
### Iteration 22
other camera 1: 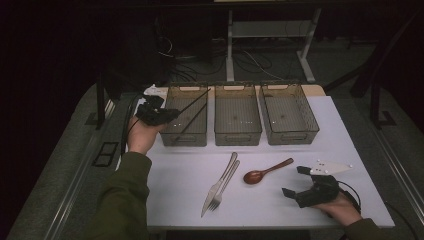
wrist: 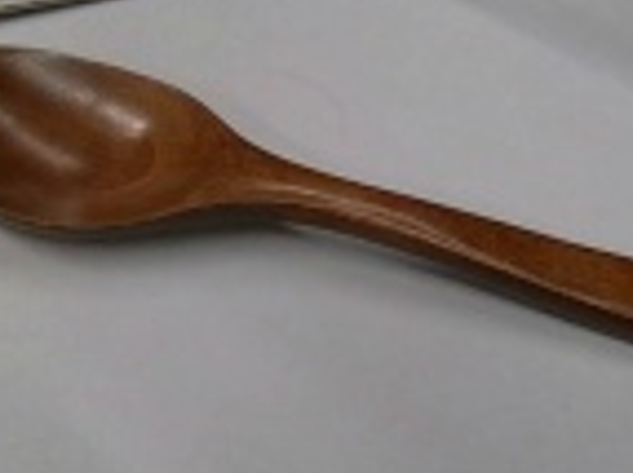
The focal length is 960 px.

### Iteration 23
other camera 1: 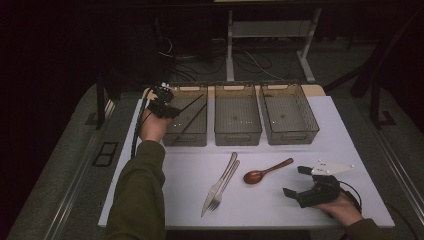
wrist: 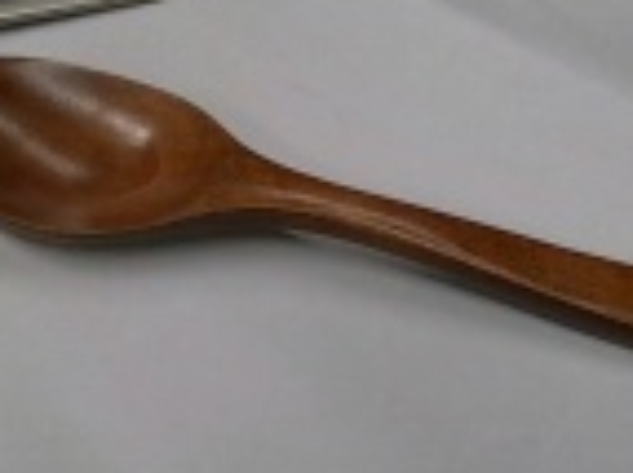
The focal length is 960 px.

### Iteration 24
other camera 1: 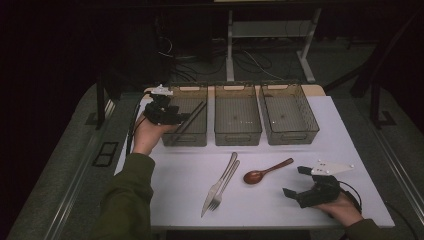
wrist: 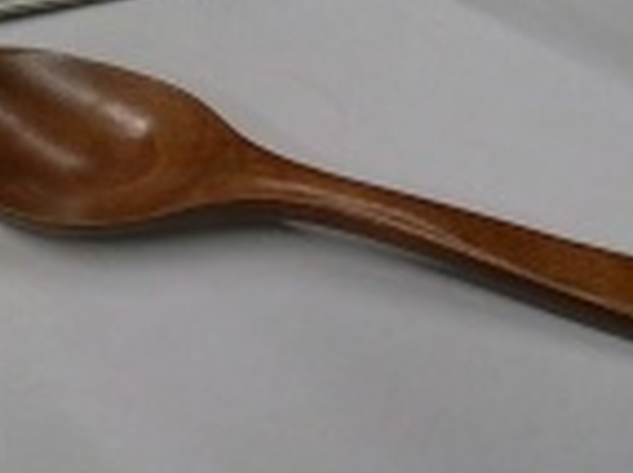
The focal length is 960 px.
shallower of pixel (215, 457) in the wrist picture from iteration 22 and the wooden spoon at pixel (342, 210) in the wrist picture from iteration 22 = pixel (215, 457) in the wrist picture from iteration 22
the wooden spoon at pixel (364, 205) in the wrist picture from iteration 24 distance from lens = 6.3 inches
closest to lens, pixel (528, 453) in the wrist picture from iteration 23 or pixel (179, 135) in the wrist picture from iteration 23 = pixel (528, 453) in the wrist picture from iteration 23
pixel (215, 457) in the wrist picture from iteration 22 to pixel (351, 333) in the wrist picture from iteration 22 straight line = 1.2 inches
